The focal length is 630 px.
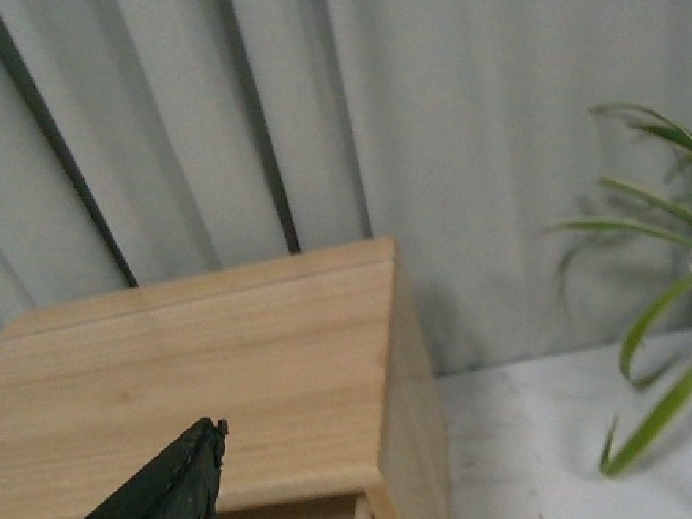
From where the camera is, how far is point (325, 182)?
1.770 ft

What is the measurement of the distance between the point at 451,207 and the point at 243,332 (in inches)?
8.84

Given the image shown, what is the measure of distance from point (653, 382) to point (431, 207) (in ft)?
0.874

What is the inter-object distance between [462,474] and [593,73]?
35.1 centimetres

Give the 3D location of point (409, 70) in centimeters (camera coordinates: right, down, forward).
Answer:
(5.0, -14.8, 49.5)

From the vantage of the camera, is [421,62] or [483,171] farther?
[483,171]

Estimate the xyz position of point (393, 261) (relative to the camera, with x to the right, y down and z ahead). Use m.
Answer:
(0.036, 0.001, 0.470)

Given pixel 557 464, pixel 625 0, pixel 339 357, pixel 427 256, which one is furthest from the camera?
pixel 427 256

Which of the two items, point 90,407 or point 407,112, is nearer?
point 90,407

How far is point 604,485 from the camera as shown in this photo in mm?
479

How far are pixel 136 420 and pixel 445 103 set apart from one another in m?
0.328

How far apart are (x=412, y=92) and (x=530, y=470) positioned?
32.9cm

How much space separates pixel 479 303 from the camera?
0.602 m

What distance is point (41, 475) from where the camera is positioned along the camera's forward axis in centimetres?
34.7

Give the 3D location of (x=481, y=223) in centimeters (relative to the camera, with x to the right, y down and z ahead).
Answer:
(12.2, -3.3, 55.9)

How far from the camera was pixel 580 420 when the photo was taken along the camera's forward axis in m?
0.547

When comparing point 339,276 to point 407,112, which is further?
point 407,112

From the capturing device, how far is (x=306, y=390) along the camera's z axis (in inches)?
13.73

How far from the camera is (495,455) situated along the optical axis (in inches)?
21.31

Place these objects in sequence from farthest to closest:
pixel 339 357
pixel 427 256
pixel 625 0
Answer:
1. pixel 427 256
2. pixel 625 0
3. pixel 339 357

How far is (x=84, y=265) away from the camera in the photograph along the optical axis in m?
0.604

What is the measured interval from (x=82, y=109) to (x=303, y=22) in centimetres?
19.0

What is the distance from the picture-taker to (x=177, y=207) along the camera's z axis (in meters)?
0.575
